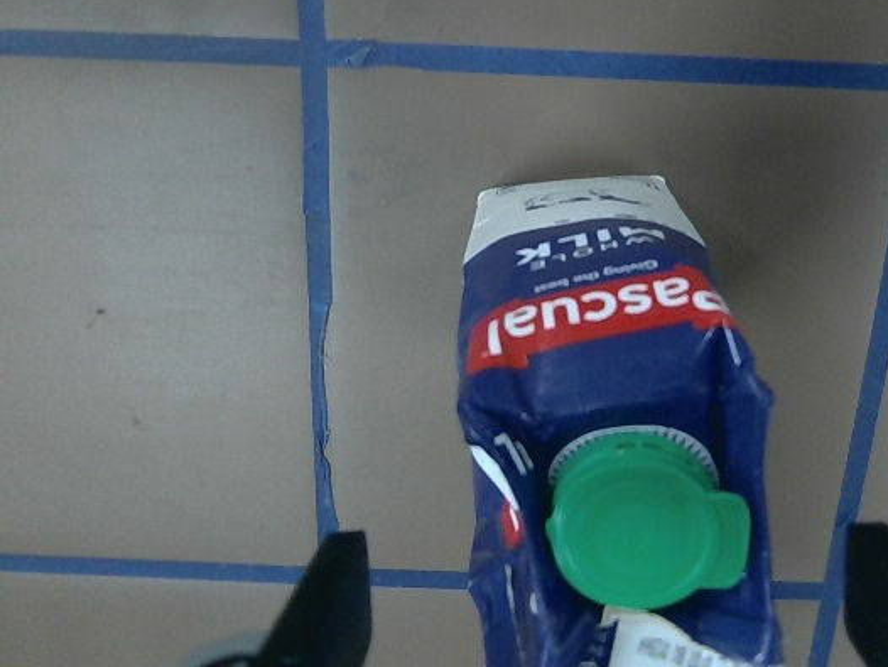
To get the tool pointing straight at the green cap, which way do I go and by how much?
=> 0.6 centimeters to the right / 1.3 centimeters up
